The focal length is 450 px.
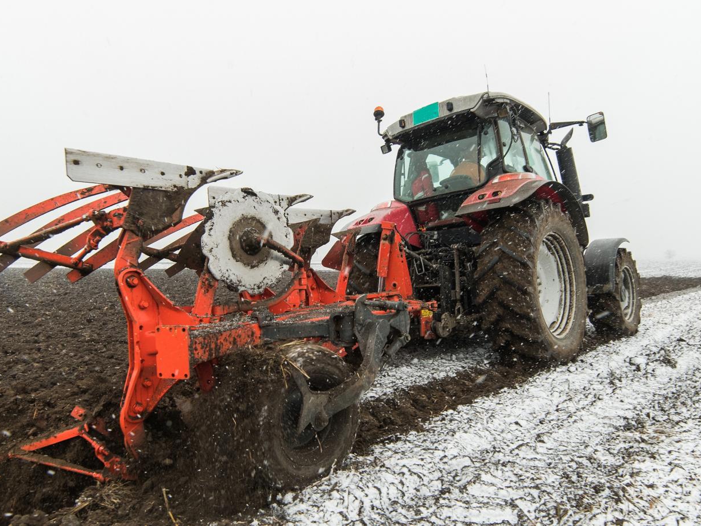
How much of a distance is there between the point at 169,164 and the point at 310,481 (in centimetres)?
152

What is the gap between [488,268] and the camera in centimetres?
335

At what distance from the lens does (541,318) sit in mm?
3321

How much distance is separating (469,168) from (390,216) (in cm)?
81

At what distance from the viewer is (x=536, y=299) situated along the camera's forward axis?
3.28m

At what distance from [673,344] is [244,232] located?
13.0 feet

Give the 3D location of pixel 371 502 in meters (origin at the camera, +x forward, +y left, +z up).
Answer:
(1.77, -0.08, -0.93)

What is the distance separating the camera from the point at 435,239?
4171mm

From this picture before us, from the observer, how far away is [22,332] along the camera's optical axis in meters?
4.86

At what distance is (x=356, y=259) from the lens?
13.1 feet

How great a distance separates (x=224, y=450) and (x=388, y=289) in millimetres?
1791

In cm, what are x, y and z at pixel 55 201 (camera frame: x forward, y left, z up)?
(215, 140, 29)

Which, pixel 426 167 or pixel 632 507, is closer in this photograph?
pixel 632 507

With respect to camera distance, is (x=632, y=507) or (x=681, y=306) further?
(x=681, y=306)

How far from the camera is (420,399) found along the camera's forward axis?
2877mm

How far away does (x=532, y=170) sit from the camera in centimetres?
432

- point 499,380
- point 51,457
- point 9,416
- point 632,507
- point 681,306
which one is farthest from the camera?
point 681,306

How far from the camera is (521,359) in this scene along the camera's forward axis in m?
3.57

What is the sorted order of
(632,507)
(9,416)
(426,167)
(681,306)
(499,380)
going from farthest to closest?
1. (681,306)
2. (426,167)
3. (499,380)
4. (9,416)
5. (632,507)

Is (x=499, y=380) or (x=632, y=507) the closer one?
(x=632, y=507)

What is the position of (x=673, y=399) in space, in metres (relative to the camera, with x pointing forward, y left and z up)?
(2.74, -1.93, -0.82)

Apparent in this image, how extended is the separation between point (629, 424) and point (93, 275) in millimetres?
14257

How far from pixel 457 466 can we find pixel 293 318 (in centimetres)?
101
